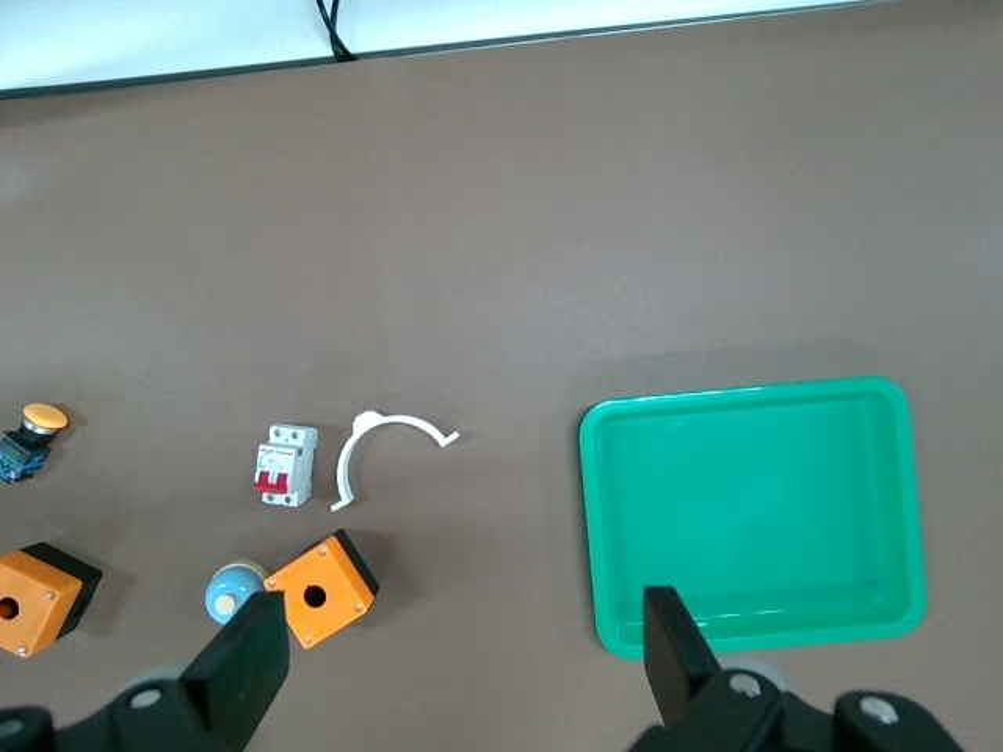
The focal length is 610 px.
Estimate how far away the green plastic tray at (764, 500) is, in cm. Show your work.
Real size ≈ 33.0 cm
Edge pixels: (589, 533), (915, 503)
Size in the image = √((915 - 589)² + (533 - 503)²) = 327 px
Depth = focal length · real size / size in the image = 610 · 33.0 / 327 = 61.6 cm
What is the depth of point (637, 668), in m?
0.631
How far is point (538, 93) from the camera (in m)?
0.629
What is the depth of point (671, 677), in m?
0.124
